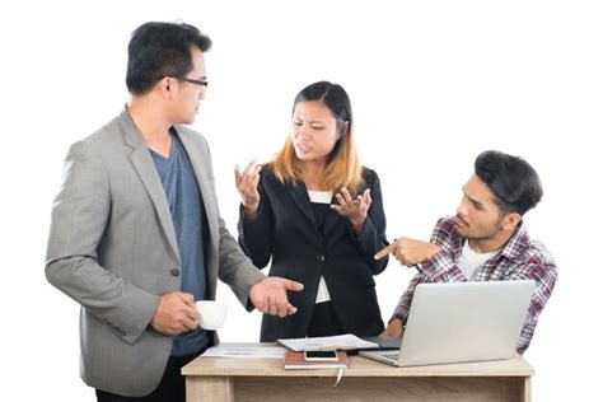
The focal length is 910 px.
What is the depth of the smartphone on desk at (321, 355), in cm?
255.3
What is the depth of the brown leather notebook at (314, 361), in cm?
248.4
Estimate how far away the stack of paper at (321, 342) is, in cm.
273.7
